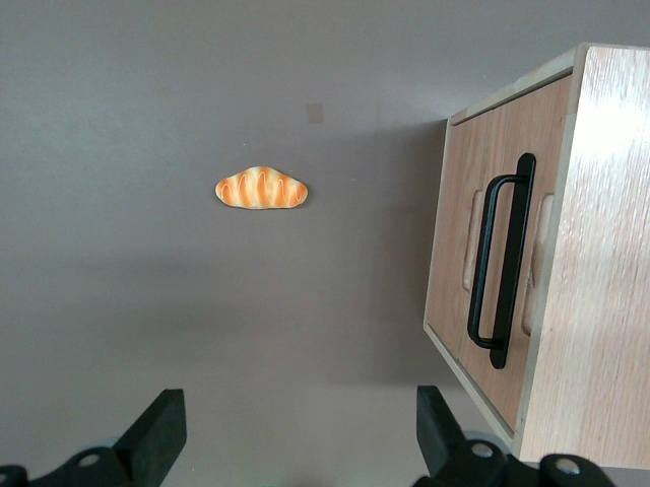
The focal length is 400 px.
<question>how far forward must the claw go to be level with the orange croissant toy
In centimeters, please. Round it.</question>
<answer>44 centimeters in the pointing direction.</answer>
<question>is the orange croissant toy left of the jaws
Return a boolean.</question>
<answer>True</answer>
